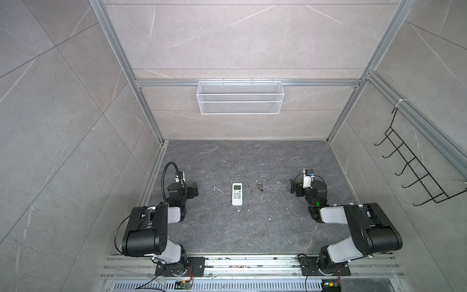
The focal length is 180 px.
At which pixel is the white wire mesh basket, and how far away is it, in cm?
(219, 100), 89.6 cm
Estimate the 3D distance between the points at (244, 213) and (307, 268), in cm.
34.9
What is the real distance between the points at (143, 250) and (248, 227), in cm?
52.1
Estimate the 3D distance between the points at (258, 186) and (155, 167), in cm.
65.6
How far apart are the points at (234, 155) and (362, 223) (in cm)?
78.5
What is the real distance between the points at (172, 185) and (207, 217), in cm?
26.2
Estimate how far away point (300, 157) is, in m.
1.139
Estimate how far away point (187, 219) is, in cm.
88.7
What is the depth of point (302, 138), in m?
1.274
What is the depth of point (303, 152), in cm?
116.4
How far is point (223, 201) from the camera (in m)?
0.946
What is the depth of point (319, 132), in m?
1.243
